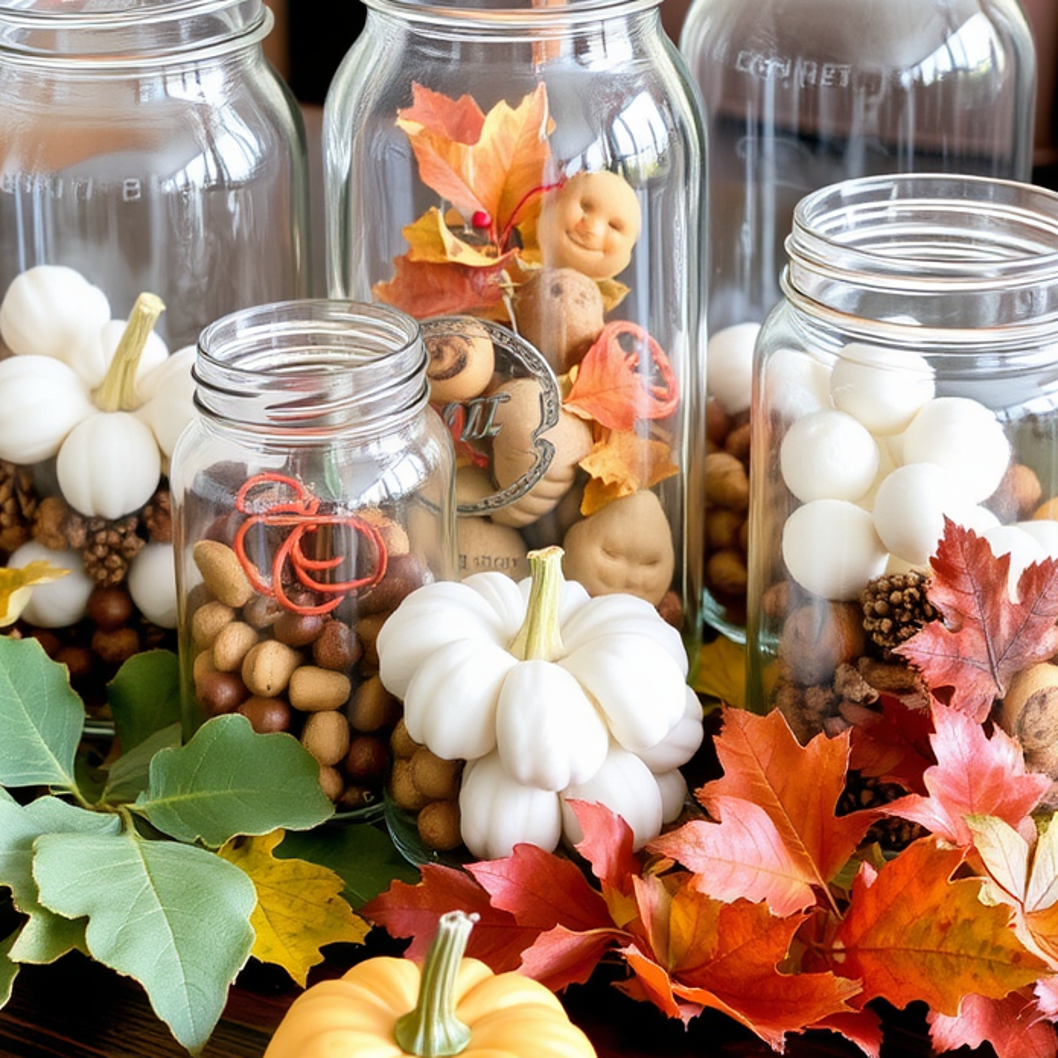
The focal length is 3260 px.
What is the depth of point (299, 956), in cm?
75.6
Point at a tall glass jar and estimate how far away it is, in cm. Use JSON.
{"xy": [836, 69], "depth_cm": 93.8}
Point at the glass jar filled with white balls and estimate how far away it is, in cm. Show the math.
Pixel: (938, 471)
Edges: (889, 796), (943, 180)
Size in the image = √((943 − 889)² + (796 − 180)²) = 618 px
True size ≈ 14.9 cm
Distance from the camera = focal length × true size ÷ size in the image = 3260 × 14.9 ÷ 618 = 78.6 cm
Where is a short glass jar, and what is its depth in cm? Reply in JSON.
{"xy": [104, 245], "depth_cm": 89.5}
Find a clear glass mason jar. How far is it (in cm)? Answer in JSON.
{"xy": [536, 210], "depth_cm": 83.0}
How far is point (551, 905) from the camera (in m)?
0.756
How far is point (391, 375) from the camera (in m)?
0.775
